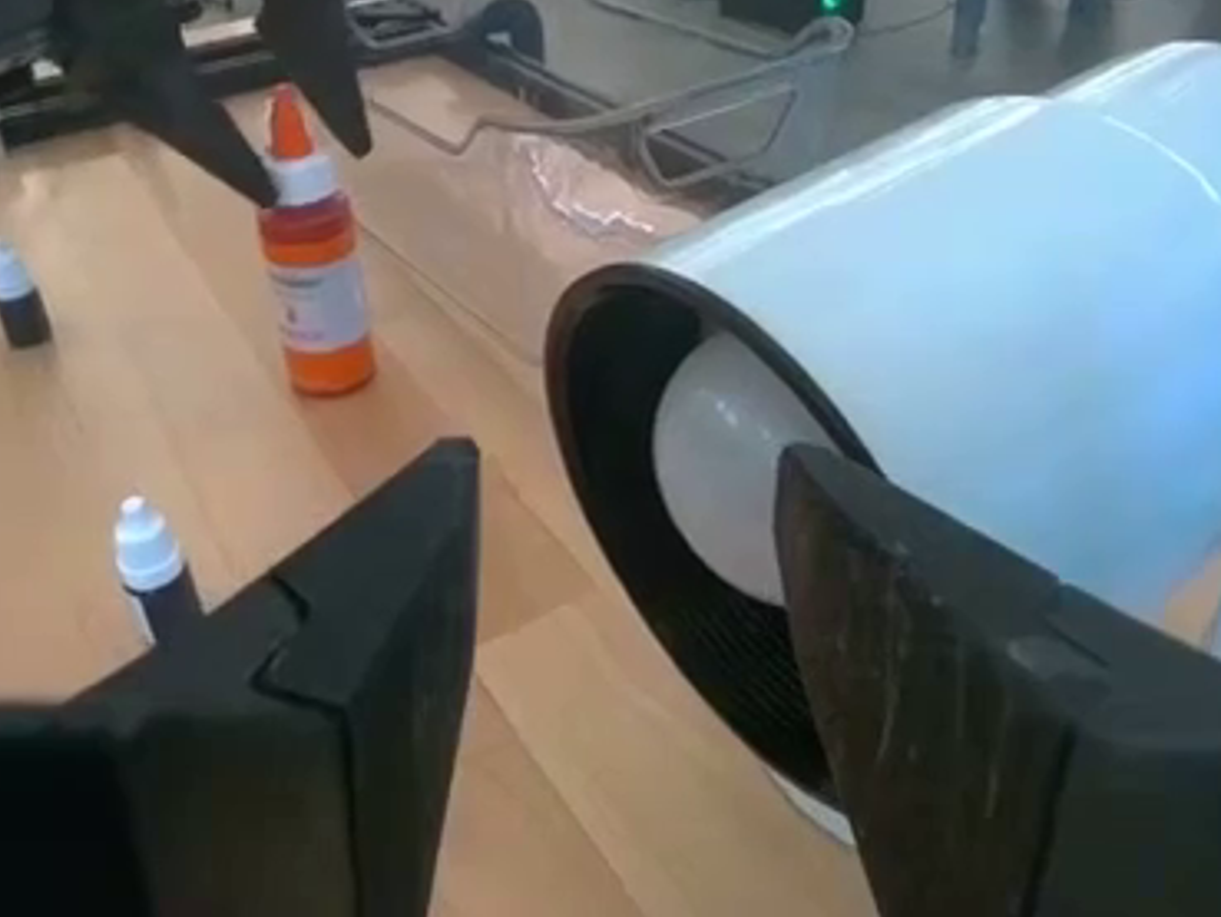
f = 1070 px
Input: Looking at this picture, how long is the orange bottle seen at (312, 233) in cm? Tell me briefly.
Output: My estimate is 11.5 centimetres.
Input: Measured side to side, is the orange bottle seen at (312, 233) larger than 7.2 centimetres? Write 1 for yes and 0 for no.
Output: 0
